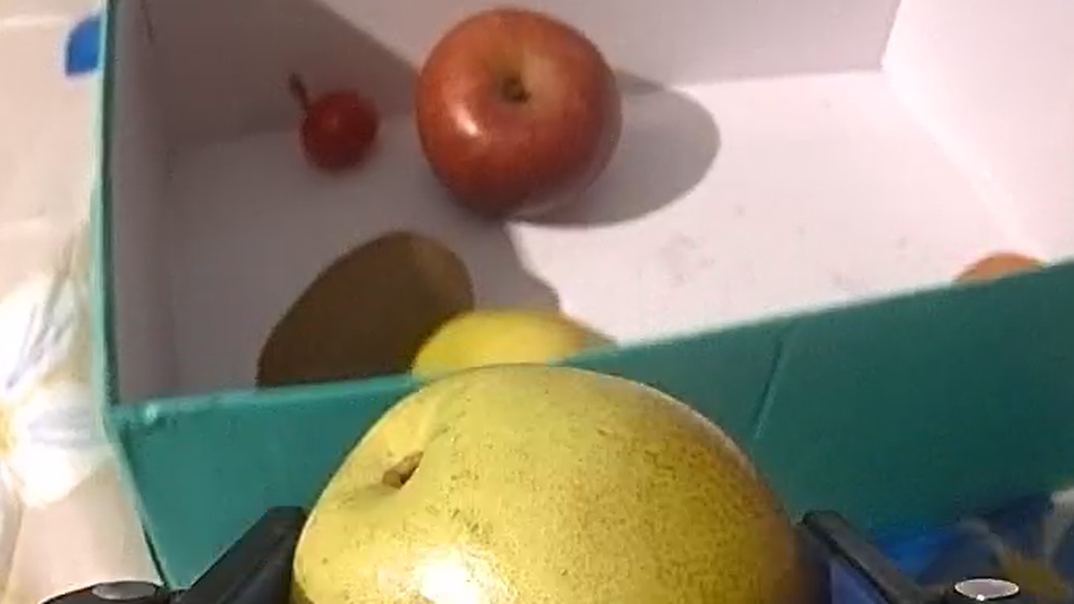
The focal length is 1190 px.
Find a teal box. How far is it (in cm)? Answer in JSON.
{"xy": [945, 407], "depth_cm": 25.9}
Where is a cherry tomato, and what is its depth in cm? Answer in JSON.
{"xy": [337, 124], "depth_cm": 38.7}
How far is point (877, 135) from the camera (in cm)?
43.3
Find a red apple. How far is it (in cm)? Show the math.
Position in the image: (518, 130)
Edges: (488, 8), (544, 206)
Size in pixels = sqrt((544 - 488)^2 + (206 - 8)^2) = 206 px
True size: about 6.5 cm
Depth = focal length * true size / size in pixels = 1190 * 6.5 / 206 = 37.5 cm
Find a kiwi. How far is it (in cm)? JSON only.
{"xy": [363, 310], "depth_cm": 30.9}
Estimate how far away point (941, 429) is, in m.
0.268
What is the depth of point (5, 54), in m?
0.441
